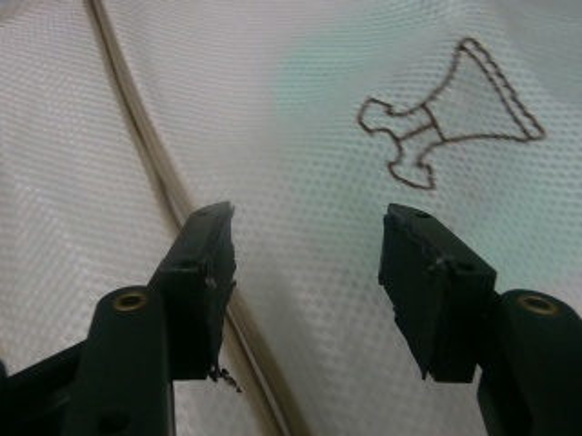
distance between the surface at (137, 213) and the surface at (417, 138) (centimeters):
12
distance between the surface at (253, 24) and the surface at (242, 144) (centimeters):
9
distance between the surface at (62, 376) and the surface at (539, 69) (centimeters):
22
depth to the surface at (253, 24) (centimeters):
23
camera depth of the surface at (539, 69) (centimeters):
19
depth of the surface at (297, 244) (centimeters):
16
range to the surface at (137, 213) (centimeters):
17
the surface at (62, 376) distance from lens (centimeters):
6
